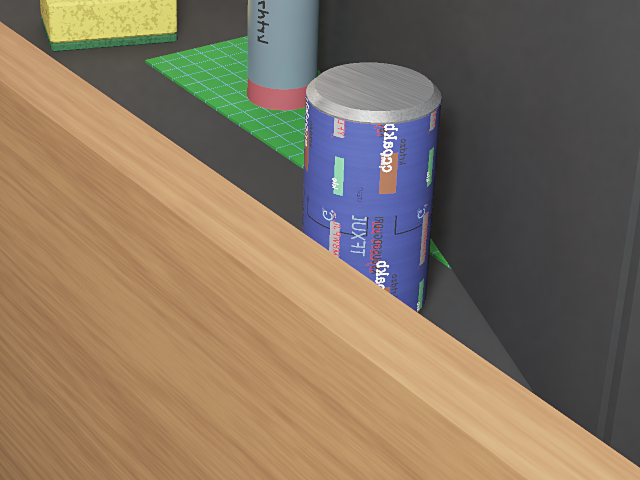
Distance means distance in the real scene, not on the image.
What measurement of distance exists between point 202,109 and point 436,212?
223 mm

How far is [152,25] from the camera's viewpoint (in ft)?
3.544

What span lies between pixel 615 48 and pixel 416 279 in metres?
0.203

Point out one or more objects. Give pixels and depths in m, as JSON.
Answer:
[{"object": "sponge", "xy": [108, 23], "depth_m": 1.070}]

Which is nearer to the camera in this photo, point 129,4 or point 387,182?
point 387,182

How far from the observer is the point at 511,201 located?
2.384 ft

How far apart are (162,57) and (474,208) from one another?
1.182ft

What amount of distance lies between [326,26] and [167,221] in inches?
26.14

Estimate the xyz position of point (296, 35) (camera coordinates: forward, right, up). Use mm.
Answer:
(968, -15, 131)

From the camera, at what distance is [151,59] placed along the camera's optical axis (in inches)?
41.69

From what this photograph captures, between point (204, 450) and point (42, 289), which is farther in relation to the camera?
point (42, 289)

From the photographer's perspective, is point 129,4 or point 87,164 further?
point 129,4

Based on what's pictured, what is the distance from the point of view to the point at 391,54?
34.89 inches

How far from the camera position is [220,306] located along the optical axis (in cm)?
36.1

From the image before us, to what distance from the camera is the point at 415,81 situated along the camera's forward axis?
74.2cm

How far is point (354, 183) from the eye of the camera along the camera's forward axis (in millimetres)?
727

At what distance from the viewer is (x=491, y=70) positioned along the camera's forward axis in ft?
2.408

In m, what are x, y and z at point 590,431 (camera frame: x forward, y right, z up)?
(0.665, 0.119, -0.084)
